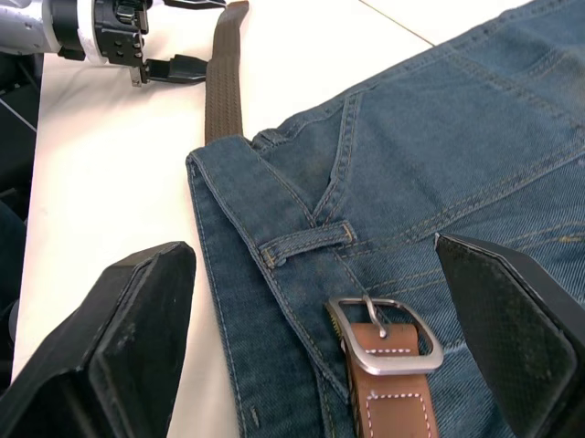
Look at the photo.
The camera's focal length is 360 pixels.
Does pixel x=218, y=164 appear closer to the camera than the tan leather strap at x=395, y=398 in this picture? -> no
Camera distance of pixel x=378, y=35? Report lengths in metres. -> 0.360
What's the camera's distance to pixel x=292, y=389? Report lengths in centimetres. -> 15.4
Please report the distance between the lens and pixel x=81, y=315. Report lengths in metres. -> 0.062
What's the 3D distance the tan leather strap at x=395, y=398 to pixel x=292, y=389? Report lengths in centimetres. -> 4.4
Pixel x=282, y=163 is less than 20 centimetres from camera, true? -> no
